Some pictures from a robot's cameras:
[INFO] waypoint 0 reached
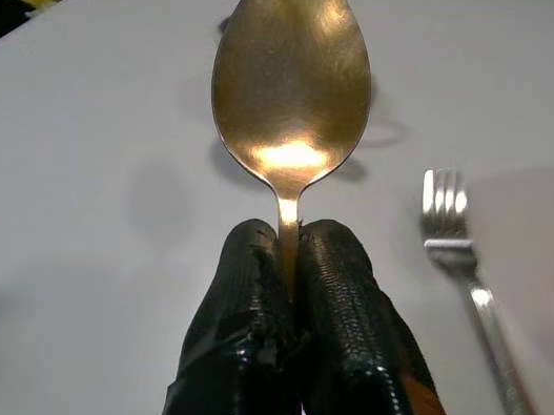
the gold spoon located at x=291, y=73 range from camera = 12 centimeters
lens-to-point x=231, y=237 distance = 9 centimeters
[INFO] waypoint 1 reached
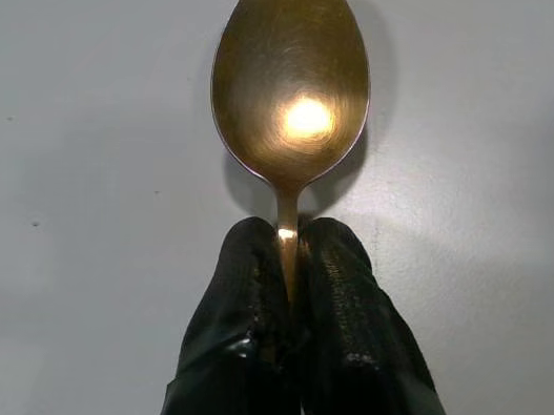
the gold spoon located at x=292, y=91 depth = 11 centimeters
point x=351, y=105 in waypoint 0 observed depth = 12 centimeters
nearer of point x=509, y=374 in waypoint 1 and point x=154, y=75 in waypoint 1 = point x=509, y=374 in waypoint 1
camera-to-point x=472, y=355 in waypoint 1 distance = 10 centimeters
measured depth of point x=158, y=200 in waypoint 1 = 12 centimeters
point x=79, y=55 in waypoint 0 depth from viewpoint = 41 centimeters
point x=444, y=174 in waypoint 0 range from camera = 26 centimeters
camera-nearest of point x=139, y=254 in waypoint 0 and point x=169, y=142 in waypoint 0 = point x=139, y=254 in waypoint 0
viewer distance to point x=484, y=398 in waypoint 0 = 18 centimeters
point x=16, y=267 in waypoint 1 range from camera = 12 centimeters
